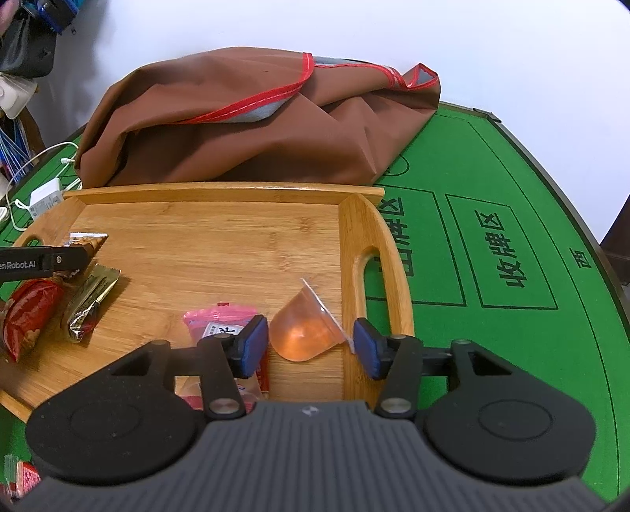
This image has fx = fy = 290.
Is the spot at pixel column 138, row 425 or the spot at pixel column 251, row 359 the nearer one?
the spot at pixel column 138, row 425
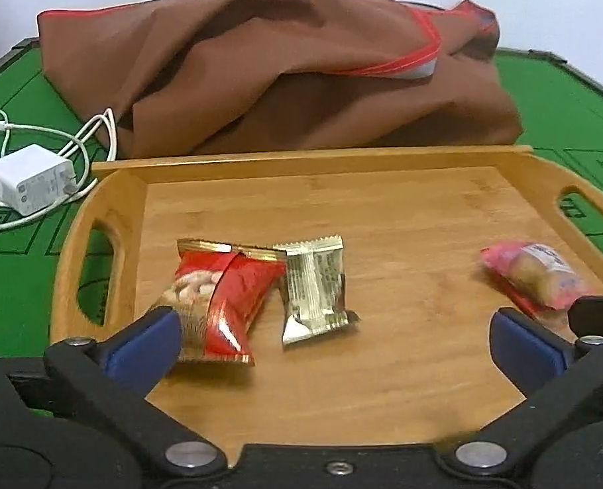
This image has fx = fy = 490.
Is the spot at pixel column 276, row 220 or the spot at pixel column 379, row 353 the nearer one?
the spot at pixel column 379, row 353
